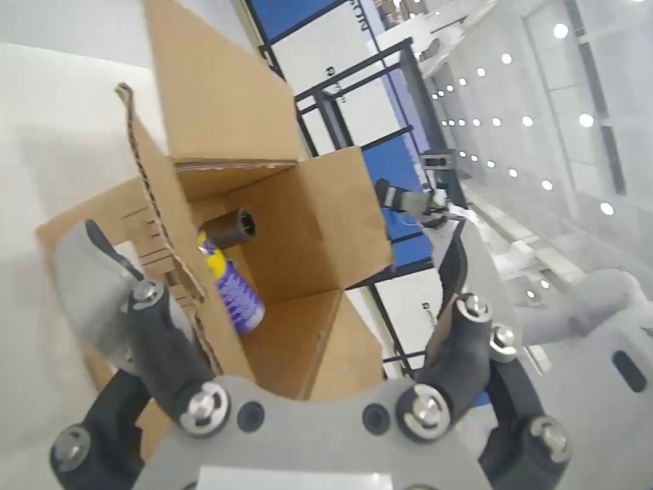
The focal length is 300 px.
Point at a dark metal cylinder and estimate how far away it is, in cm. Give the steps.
Position in the image: (234, 228)
Edge pixels: (224, 214), (235, 244)
Size in pixels = sqrt((235 - 224)^2 + (244 - 214)^2) = 32 px
Physical size: about 4.4 cm
Distance = focal length * physical size / size in pixels = 300 * 4.4 / 32 = 41.2 cm
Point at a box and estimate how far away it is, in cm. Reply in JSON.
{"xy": [229, 115], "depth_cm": 27.2}
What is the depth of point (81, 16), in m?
1.161
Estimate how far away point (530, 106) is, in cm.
567.0
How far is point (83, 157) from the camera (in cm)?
31.1
